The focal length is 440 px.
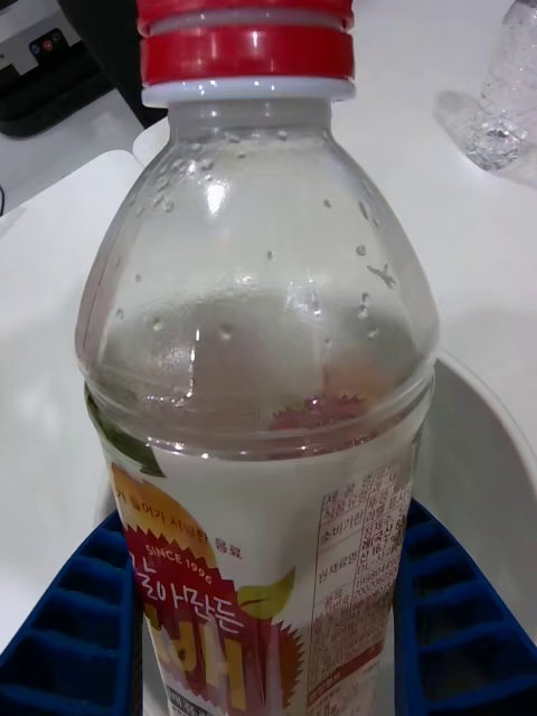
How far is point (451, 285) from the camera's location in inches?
19.16

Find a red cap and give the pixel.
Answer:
(246, 50)

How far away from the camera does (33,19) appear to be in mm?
1780

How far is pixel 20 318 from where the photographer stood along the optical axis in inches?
22.00

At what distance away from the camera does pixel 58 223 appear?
24.23 inches

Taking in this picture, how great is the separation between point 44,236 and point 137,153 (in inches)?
7.26

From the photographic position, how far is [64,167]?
1868mm

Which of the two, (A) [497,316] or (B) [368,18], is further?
(B) [368,18]

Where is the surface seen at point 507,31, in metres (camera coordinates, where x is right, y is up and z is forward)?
(0.239, 0.323, 0.427)

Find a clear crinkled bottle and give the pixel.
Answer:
[509, 90]

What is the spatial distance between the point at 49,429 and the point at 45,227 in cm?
30.2

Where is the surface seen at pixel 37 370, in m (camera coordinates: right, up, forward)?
(-0.271, -0.011, 0.523)

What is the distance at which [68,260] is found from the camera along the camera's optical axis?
0.585 m

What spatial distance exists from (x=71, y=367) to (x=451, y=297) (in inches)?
17.40

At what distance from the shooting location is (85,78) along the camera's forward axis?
1.926 m

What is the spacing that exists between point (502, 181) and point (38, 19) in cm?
211.3

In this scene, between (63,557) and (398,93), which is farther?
(398,93)

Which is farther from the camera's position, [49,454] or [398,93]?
[398,93]

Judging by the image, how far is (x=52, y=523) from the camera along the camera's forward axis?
1.468 ft
